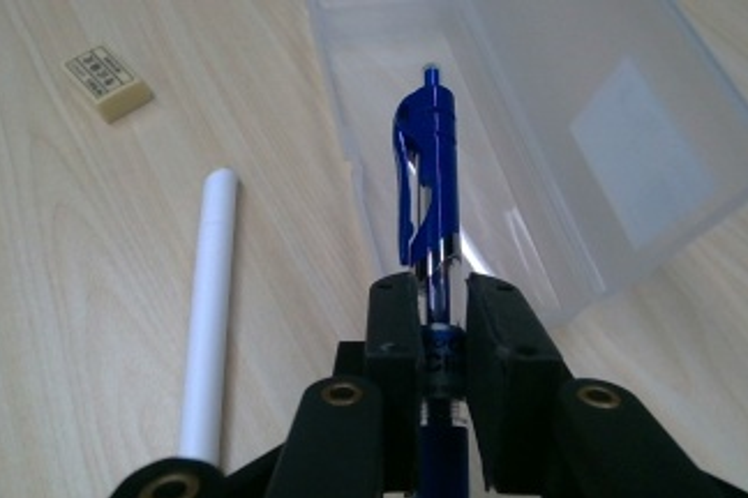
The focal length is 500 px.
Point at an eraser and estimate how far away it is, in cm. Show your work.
Position in the image: (116, 91)
Edges: (86, 52), (130, 109)
Apparent size = sqrt((130 - 86)**2 + (109 - 52)**2) = 72 px
Real size ~ 3.2 cm
Depth = focal length * real size / apparent size = 500 * 3.2 / 72 = 22.2 cm
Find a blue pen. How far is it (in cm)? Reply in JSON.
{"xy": [425, 146], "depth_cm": 10.5}
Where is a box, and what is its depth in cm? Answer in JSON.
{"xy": [619, 148], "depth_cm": 16.4}
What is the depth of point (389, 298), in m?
0.087
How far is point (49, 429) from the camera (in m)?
0.163
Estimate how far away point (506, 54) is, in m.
0.256
